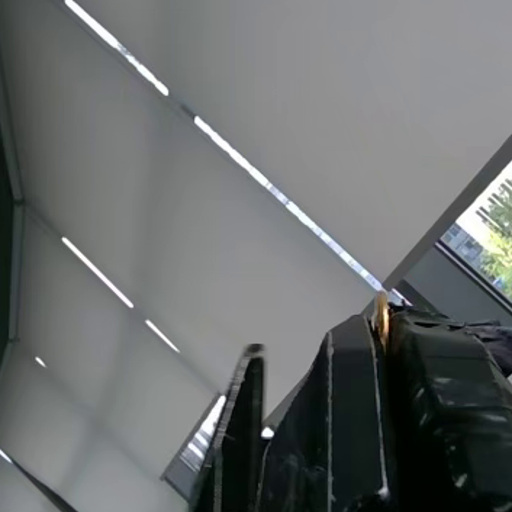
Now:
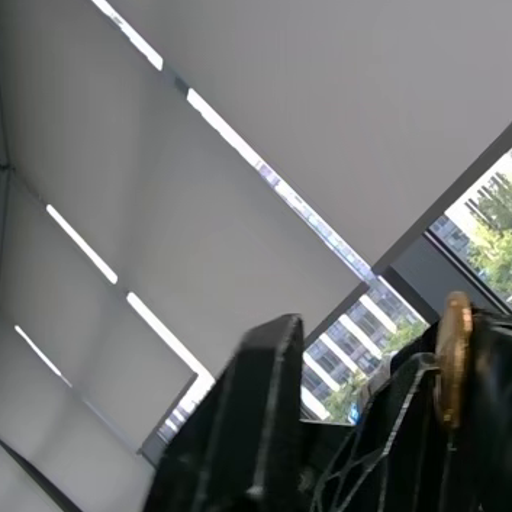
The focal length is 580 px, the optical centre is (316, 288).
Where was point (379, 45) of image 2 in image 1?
[379, 61]
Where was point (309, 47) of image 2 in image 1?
[311, 67]
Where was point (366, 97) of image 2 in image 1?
[369, 113]
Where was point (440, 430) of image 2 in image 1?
moved
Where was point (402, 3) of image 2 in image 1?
[400, 18]
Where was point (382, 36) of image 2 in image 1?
[382, 52]
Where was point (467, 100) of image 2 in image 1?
[470, 110]
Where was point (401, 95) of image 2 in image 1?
[404, 108]
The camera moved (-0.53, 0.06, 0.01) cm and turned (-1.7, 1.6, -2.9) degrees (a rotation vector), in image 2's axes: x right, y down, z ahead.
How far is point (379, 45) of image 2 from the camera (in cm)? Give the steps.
Same point in image 1: (379, 61)
Lens distortion: small
Corrected for the turn = (379, 61) rotated by (1.7, -1.6, 2.9) degrees = (375, 45)
Disparity in x = 375 - 379 = -4 px, too small to triangulate
Depth ≈ 93.5 cm
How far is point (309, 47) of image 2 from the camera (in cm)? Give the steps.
Same point in image 1: (311, 67)
Lens distortion: small
Corrected for the turn = (311, 67) rotated by (1.7, -1.6, 2.9) degrees = (306, 47)
Disparity in x = 306 - 309 = -3 px, too small to triangulate
Depth ≈ 101.0 cm
